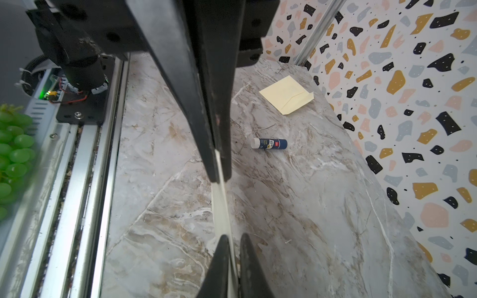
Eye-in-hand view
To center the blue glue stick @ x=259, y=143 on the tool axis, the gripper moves 7 centimeters to the right and 9 centimeters down.
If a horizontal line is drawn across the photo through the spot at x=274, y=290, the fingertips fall above it.
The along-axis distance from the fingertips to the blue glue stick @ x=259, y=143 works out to 31 centimeters.
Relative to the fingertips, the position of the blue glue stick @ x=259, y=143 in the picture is higher.
